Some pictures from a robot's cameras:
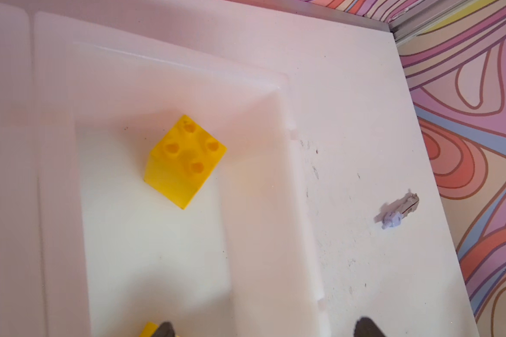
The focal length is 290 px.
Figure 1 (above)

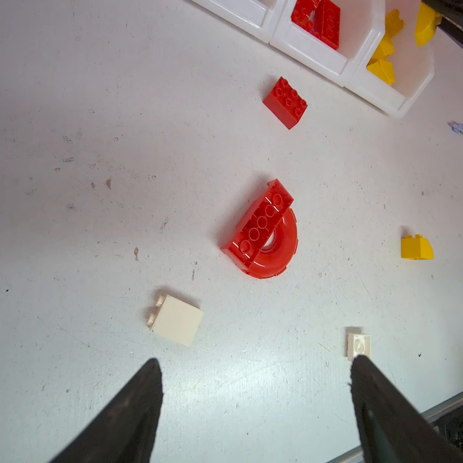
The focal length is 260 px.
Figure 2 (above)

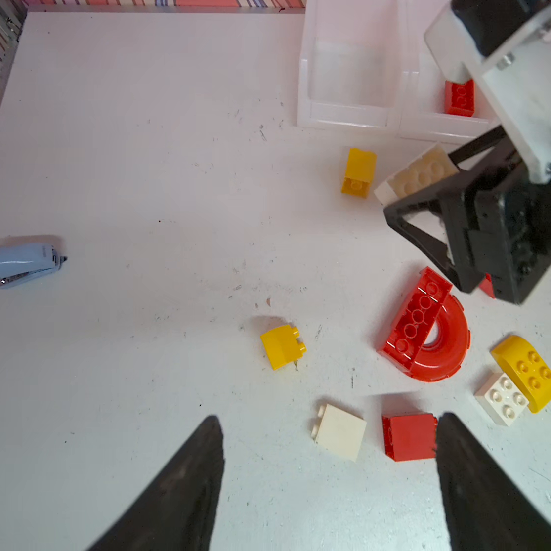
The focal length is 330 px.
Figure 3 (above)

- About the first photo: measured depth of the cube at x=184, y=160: 16 centimetres
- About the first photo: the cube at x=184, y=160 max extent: 5 centimetres
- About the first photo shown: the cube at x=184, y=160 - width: 3 centimetres
